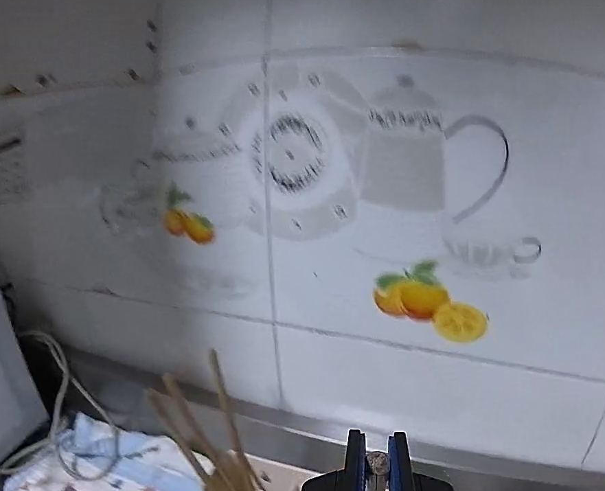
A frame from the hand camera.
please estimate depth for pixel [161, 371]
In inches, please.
Roughly 20.2 inches from the viewpoint.
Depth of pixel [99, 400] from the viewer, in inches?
About 22.1 inches.
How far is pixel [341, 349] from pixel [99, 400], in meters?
Roughly 0.409 meters.
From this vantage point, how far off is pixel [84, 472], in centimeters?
Roughly 47.6 centimeters from the viewpoint.
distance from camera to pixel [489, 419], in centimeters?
Approximately 34.1 centimeters.
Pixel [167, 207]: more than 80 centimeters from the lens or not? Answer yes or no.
no
